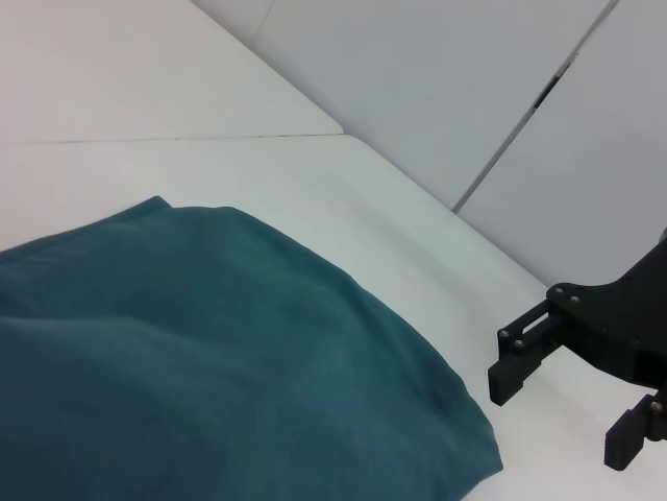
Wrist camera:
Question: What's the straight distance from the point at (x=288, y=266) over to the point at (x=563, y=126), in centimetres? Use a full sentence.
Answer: From the point at (x=288, y=266) to the point at (x=563, y=126) it is 47.8 cm.

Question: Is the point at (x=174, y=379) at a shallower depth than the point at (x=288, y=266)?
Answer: yes

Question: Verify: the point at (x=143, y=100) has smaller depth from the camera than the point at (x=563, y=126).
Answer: yes

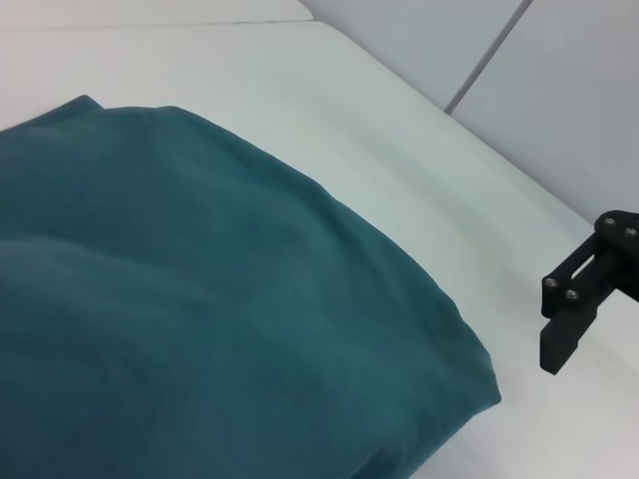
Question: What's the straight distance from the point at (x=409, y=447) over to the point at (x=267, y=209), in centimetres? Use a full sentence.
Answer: From the point at (x=409, y=447) to the point at (x=267, y=209) it is 13.2 cm.

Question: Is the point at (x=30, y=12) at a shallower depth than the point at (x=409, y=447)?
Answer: no

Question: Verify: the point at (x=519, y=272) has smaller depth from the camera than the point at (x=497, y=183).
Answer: yes

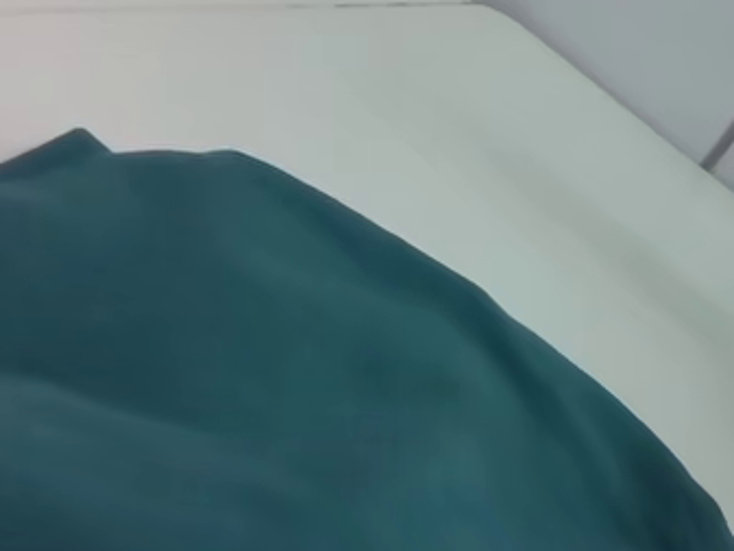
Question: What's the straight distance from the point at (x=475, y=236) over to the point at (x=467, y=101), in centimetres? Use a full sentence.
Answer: From the point at (x=475, y=236) to the point at (x=467, y=101) it is 14.5 cm.

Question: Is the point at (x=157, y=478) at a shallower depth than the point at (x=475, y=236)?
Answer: yes

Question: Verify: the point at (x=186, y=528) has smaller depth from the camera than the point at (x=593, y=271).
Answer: yes

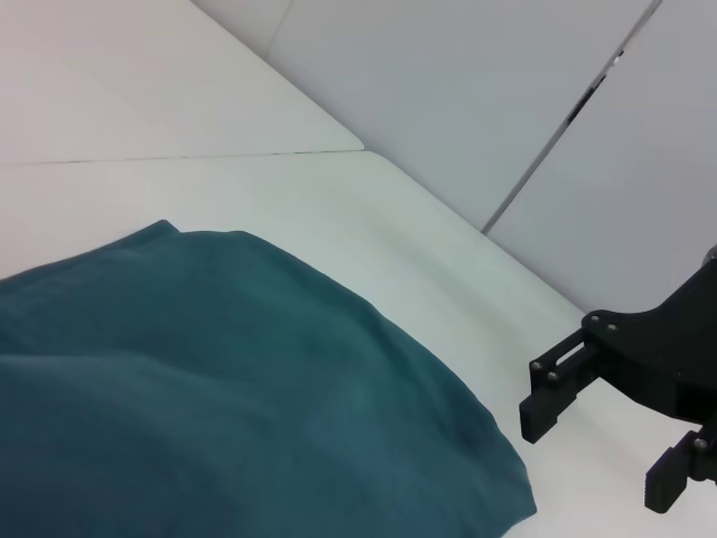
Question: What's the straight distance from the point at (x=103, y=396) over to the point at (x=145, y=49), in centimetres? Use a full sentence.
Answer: From the point at (x=103, y=396) to the point at (x=145, y=49) it is 54.4 cm.

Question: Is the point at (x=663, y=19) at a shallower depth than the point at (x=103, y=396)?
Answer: no

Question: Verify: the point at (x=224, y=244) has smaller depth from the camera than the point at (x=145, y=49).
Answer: yes

